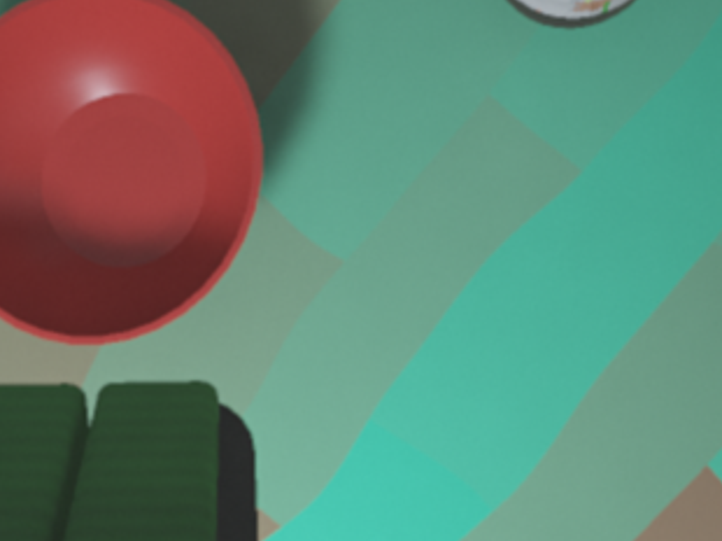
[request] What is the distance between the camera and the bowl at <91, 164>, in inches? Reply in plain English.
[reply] Measured from the camera, the bowl at <91, 164> is 16.0 inches away.
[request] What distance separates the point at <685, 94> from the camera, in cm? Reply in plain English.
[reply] The depth of the point at <685, 94> is 38.9 centimeters.
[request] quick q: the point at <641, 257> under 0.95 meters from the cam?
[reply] Yes.
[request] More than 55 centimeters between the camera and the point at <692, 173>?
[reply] No.
